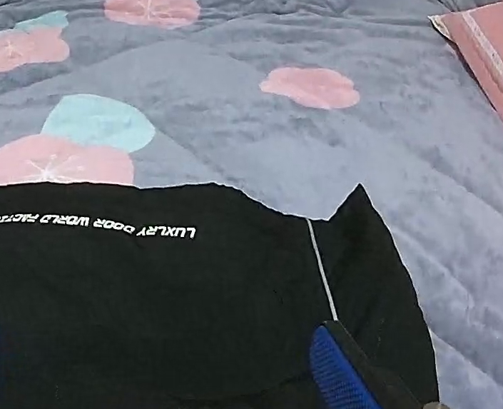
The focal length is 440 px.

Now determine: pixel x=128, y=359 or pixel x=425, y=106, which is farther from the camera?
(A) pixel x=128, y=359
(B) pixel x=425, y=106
B
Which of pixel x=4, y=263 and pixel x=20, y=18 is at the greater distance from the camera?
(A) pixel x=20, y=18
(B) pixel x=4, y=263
A
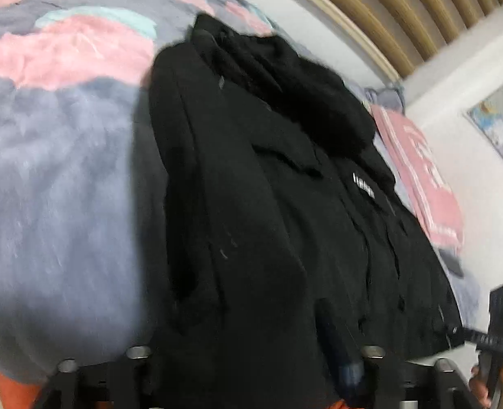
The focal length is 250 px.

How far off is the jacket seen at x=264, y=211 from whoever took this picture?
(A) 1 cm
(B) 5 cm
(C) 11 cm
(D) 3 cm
C
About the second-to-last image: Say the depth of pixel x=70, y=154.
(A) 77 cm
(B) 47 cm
B
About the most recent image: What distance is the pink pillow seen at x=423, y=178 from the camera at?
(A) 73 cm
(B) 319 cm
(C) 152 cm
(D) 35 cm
A
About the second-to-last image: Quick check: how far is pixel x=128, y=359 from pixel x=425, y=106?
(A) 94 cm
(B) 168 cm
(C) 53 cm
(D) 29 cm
C
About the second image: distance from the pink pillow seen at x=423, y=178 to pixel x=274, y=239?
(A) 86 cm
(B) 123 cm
A
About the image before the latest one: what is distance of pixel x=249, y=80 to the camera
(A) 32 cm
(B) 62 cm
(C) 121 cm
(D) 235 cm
B
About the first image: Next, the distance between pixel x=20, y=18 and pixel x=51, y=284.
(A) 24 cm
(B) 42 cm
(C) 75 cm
C
